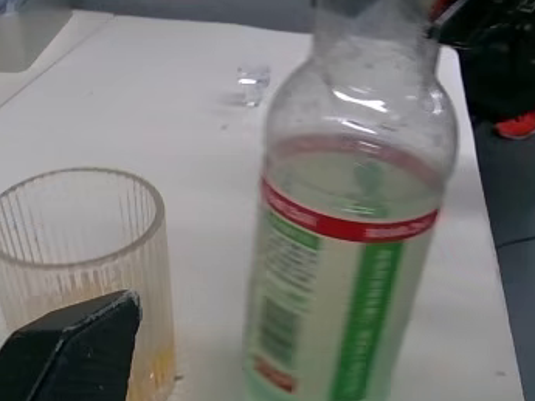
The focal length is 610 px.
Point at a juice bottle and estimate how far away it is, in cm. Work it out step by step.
Pixel: (362, 123)
Endpoints: (263, 161), (445, 180)
Apparent size = √((445 − 263)² + (180 − 161)²) = 183 px
Real size ≈ 5.8 cm
Depth = focal length × real size / apparent size = 610 × 5.8 / 183 = 19.3 cm
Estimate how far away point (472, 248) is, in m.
0.376
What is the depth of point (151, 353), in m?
0.254
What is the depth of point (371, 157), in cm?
18.4
